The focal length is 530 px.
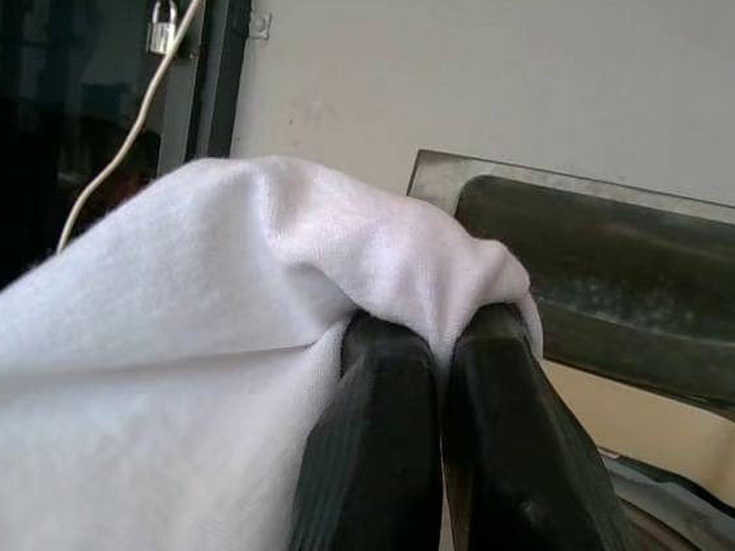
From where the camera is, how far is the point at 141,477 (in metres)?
0.078

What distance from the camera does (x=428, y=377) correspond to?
7.1 cm

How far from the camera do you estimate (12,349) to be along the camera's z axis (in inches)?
2.95

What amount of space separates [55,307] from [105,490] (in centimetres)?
2.7

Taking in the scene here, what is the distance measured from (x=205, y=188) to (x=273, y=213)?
11mm

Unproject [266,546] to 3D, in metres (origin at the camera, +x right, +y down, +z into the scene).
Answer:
(-0.013, 0.034, 0.066)

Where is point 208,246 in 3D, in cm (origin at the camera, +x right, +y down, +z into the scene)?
(-2.4, -0.4, 8.2)

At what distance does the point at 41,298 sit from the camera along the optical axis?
0.075 meters

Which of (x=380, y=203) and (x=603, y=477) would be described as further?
(x=380, y=203)

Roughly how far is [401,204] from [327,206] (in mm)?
12

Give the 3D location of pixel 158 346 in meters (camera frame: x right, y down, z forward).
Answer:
(-0.032, 0.011, 0.082)

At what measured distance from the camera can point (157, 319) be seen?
0.263ft

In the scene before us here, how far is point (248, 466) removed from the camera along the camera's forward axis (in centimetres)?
7.7

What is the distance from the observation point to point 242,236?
8.4 cm

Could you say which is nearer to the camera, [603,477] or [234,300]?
[603,477]

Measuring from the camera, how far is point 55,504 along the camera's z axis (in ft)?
0.246

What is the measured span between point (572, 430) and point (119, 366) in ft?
0.215

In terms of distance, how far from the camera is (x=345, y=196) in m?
0.088

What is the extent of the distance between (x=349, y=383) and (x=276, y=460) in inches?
0.70

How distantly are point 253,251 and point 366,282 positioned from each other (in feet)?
0.062
